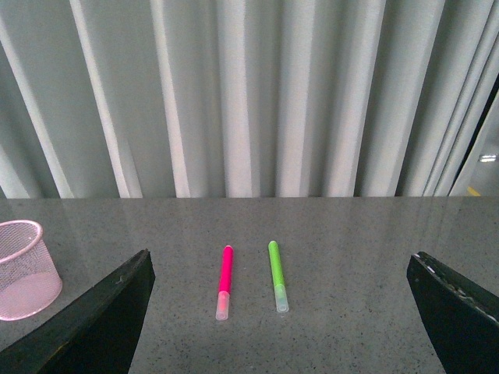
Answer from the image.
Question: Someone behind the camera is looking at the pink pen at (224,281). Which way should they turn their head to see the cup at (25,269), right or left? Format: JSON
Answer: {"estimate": "left"}

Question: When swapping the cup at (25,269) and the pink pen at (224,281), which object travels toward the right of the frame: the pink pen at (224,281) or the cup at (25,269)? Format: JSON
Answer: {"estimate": "the cup"}

